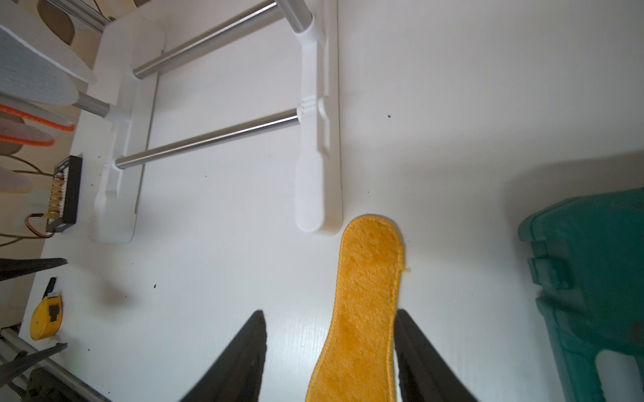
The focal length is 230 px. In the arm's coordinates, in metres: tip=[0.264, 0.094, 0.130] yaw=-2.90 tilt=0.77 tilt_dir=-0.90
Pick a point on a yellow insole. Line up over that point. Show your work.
Yellow insole: pixel (352, 376)
Where the gripper would land: (378, 287)
Gap right in the image ~ -0.028 m
Gap up in the image ~ -0.070 m
Image right, in the arm's axes = (cos(yaw), sin(yaw)) = (cos(-2.90), sin(-2.90)) = (-0.971, -0.239)
Image up, in the arm's axes = (-sin(yaw), cos(yaw)) = (0.239, -0.971)
Move = gap right * image right + gap up * image up = -0.028 * (-0.971, -0.239) + (-0.070) * (0.239, -0.971) = (0.010, 0.075) m
Goal = tip + move = (0.264, 0.094) + (0.010, 0.075) = (0.274, 0.169) m
Distance to move = sqrt(0.010**2 + 0.075**2) = 0.076 m
Lined up to begin with (within 0.02 m)? 0.076 >= 0.02, so no
